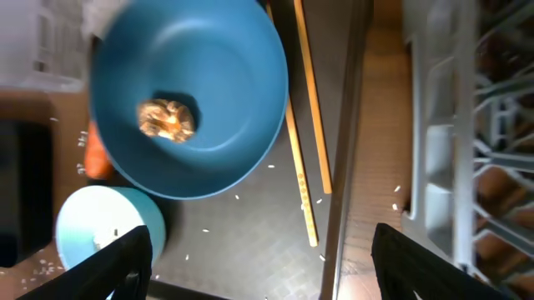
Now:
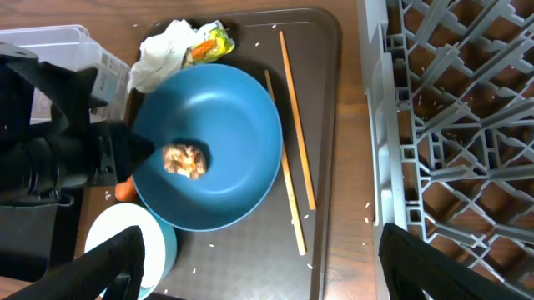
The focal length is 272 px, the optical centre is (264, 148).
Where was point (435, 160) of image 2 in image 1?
[499, 136]
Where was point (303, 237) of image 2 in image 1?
[314, 226]
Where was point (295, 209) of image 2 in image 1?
[306, 193]
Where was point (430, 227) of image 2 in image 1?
[480, 222]
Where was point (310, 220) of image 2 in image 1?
[324, 206]
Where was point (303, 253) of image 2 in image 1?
[314, 244]
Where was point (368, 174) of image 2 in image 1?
[401, 150]
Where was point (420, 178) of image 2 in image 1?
[473, 160]
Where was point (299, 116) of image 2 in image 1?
[312, 72]
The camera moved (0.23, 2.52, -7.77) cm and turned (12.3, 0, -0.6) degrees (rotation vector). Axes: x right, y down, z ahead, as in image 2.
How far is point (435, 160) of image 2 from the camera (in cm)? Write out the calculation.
Match in image 1: (499, 136)
Lens distortion: small
Corrected for the turn = (499, 136) rotated by (-12.3, 0, 0.6) degrees = (502, 197)
Disparity in x = 502 − 435 = 67 px
Pixels from centre = 502 − 264 = 238 px
Depth = (focal length × move right − pixels from centre × move ahead) ÷ disparity = (272 × 0.23 − 238 × (-7.77)) ÷ 67 = (62.56 − (-1849.26)) ÷ 67 = 1911.82 ÷ 67 = 28.5 cm
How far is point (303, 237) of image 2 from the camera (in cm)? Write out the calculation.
Match in image 1: (314, 226)
Lens distortion: small
Corrected for the turn = (314, 226) rotated by (-12.3, 0, 0.6) degrees = (317, 295)
Disparity in y = 295 − 237 = 58 px
Pixels from centre = 295 − 148 = 147 px
Depth = (focal length × move down − pixels from centre × move ahead) ÷ disparity = (272 × 2.52 − 147 × (-7.77)) ÷ 58 = (685.44 − (-1142.19)) ÷ 58 = 1827.63 ÷ 58 = 31.5 cm
